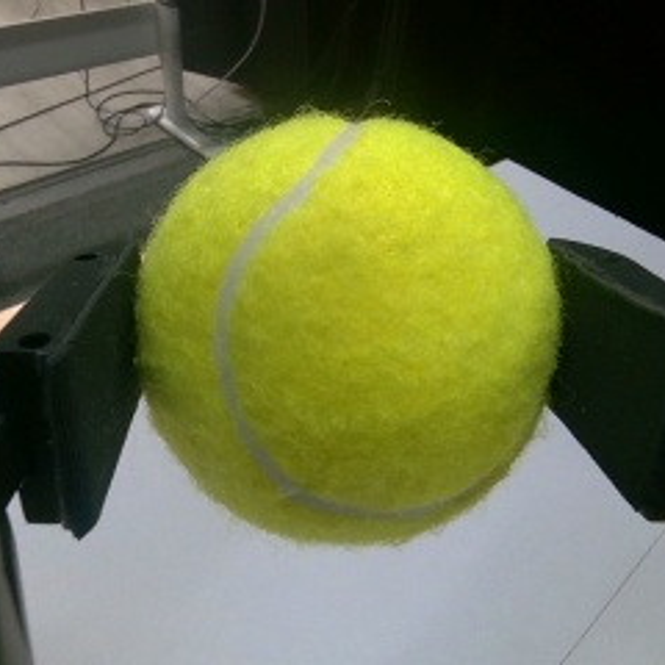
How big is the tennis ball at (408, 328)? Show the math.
True span ≈ 6.9 cm
Edges: (139, 328), (558, 328)
Span in pixels = 558 - 139 = 419 px
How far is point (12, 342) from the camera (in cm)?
7.7
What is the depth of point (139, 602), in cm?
27.6
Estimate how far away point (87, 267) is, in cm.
9.9
